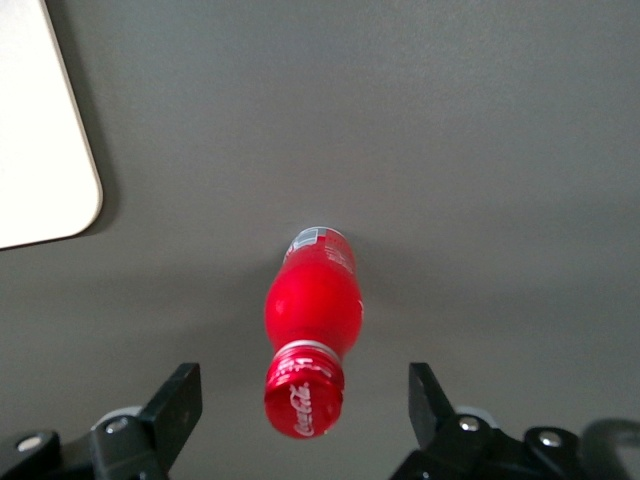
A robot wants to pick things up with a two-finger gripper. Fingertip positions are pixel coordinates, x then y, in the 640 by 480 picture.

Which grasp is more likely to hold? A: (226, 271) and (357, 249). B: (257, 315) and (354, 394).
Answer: B

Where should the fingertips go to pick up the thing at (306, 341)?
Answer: [[244, 341], [370, 340]]

